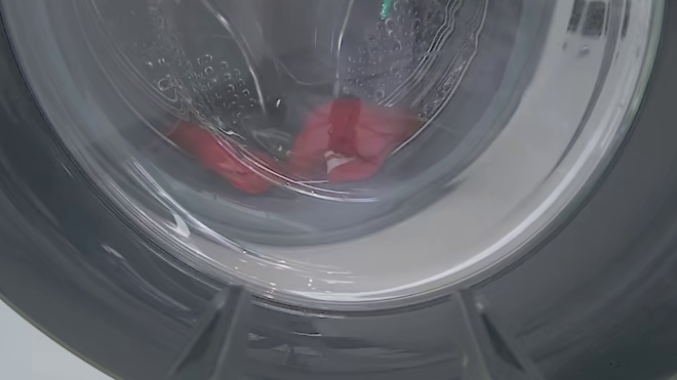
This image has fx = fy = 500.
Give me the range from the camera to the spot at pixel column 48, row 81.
approx. 29.4 centimeters
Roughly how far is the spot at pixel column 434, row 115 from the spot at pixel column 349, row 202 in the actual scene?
approx. 9.1 centimeters
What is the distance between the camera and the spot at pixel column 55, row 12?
approx. 29.2 centimeters
